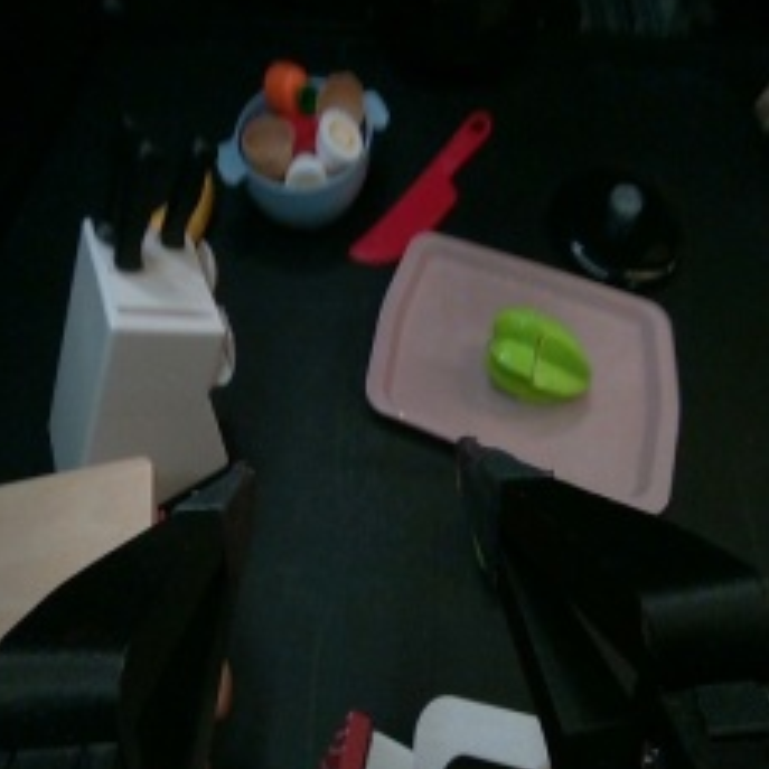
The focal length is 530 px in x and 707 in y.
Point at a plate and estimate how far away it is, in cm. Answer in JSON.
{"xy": [616, 441], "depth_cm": 37.0}
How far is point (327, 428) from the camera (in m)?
0.382
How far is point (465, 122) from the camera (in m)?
0.530
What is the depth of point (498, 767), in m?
0.252
